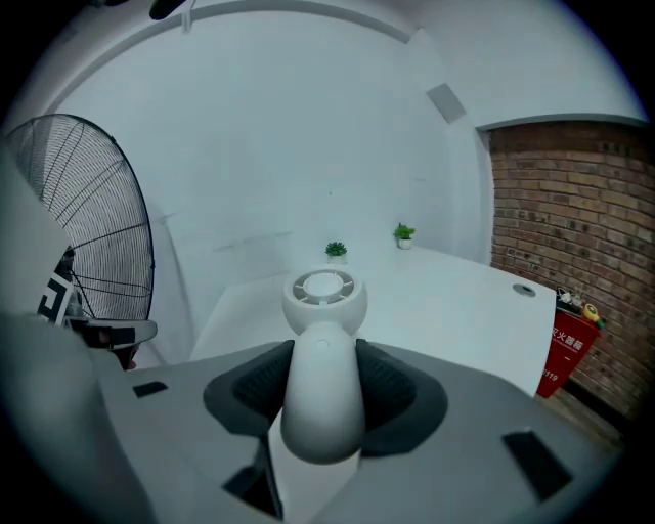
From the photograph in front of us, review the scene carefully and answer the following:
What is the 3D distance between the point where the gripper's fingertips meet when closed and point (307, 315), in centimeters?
1.8

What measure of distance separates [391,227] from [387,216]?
53 mm

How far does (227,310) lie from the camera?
1.130 feet

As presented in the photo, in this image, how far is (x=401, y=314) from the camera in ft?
0.861

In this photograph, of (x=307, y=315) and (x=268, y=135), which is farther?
(x=268, y=135)

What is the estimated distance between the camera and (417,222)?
0.664 m

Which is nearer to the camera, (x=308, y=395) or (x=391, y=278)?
(x=308, y=395)

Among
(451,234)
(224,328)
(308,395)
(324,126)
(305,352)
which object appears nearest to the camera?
(308,395)

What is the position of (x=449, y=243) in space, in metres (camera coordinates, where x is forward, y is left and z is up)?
(0.793, -0.750, 0.136)

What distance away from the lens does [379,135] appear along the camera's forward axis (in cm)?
49.7

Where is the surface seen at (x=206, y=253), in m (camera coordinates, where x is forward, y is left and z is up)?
(0.425, 0.383, 0.039)

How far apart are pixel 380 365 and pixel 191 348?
751 mm

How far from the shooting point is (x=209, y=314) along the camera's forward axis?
47.2 centimetres

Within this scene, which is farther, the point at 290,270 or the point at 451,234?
the point at 451,234

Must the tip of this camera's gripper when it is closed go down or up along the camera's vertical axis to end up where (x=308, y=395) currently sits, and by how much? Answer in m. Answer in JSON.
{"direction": "down", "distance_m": 0.018}

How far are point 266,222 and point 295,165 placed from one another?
0.208 m

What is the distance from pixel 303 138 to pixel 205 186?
347mm

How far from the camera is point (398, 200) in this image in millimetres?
600

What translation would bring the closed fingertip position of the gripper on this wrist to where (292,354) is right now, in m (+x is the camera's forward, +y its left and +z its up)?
(-0.010, 0.016, -0.008)

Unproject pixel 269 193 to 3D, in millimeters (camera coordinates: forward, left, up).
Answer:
(446, 176, 224)

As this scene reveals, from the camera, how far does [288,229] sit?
0.494 meters

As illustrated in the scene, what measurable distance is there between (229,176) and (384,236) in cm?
60.4

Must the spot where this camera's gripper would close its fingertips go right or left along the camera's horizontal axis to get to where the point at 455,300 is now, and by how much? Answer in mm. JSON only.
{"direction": "right", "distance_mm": 278}

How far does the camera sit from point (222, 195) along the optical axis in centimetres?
39.9

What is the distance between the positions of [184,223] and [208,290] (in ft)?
0.759

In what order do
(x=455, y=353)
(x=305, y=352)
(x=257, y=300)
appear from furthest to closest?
(x=257, y=300) → (x=455, y=353) → (x=305, y=352)

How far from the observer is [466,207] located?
2.207 ft
